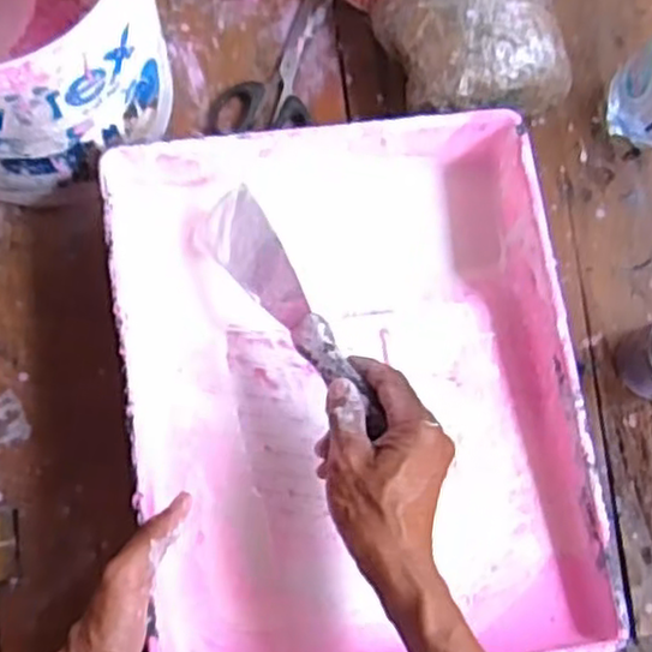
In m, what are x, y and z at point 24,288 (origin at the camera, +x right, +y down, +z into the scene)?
(-0.213, -0.025, 0.610)

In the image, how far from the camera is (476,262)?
621mm

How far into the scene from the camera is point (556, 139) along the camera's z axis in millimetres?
660

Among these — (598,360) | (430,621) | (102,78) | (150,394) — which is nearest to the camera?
(430,621)

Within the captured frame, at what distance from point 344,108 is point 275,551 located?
0.336 m

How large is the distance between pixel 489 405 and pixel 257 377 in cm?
15.7

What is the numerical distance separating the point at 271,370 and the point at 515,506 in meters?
0.184

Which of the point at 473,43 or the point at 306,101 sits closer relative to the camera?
the point at 473,43

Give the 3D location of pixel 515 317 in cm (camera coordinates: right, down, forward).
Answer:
(13.3, -0.5, 58.3)

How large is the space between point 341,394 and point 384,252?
0.158 meters

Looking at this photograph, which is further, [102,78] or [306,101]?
[306,101]

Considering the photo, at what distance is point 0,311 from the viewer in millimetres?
607

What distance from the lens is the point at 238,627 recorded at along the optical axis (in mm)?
503

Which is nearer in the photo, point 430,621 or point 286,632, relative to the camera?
point 430,621

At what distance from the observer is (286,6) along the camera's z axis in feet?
2.189

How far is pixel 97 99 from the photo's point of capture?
509mm

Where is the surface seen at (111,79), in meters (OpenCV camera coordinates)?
(-0.123, -0.141, 0.503)

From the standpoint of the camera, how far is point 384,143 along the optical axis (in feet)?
1.908

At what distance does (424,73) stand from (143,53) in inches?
7.63

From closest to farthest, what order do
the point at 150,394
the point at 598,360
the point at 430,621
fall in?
the point at 430,621, the point at 150,394, the point at 598,360

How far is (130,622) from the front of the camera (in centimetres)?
45.8

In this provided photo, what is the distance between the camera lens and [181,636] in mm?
496

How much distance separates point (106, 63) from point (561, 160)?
350mm
